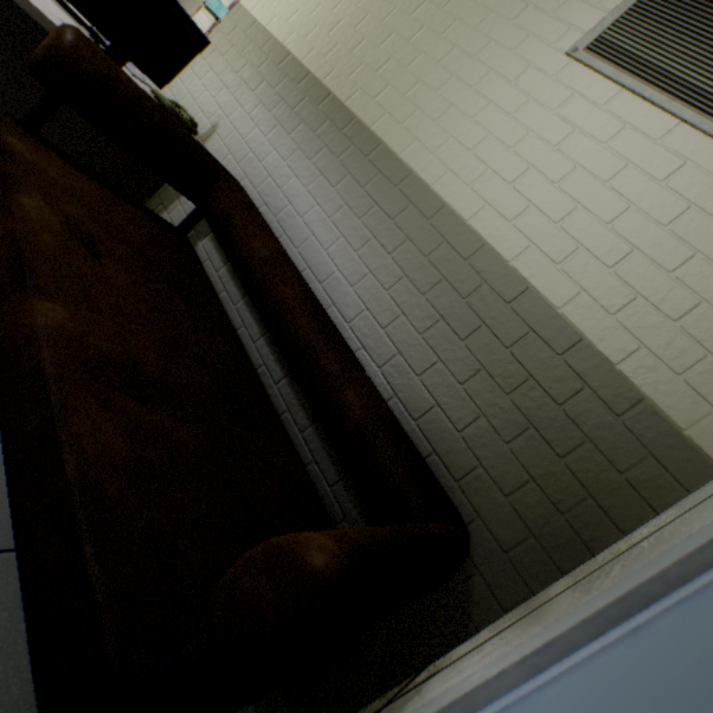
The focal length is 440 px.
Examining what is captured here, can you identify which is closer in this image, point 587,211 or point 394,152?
point 587,211

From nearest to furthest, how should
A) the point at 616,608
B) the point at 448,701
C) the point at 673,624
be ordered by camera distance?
the point at 673,624
the point at 616,608
the point at 448,701

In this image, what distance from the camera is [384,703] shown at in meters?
1.07

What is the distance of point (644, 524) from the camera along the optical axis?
1143 millimetres

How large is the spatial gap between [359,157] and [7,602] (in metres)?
1.99

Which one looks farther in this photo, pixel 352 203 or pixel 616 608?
pixel 352 203

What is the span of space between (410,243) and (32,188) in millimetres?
1298

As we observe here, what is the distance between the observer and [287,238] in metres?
2.11

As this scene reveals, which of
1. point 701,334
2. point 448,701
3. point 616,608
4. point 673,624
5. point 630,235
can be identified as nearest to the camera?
point 673,624

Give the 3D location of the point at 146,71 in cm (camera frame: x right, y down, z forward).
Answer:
(-101, -137, 224)

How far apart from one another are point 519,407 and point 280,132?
1.88m

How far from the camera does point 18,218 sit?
1339mm

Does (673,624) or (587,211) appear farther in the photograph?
(587,211)

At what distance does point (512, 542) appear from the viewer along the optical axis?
1.29 meters

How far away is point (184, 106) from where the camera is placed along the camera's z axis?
9.43 feet

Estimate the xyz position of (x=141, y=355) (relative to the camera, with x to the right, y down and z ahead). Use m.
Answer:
(-0.64, 0.00, 1.35)

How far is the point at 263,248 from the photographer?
1968mm

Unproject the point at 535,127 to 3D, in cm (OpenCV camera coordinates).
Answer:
(68, -86, 168)

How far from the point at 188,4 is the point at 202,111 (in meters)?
1.14

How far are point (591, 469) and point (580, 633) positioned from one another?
879 millimetres

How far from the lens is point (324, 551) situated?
621mm

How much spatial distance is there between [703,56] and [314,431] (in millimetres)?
1850

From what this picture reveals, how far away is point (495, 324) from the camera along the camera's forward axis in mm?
1518
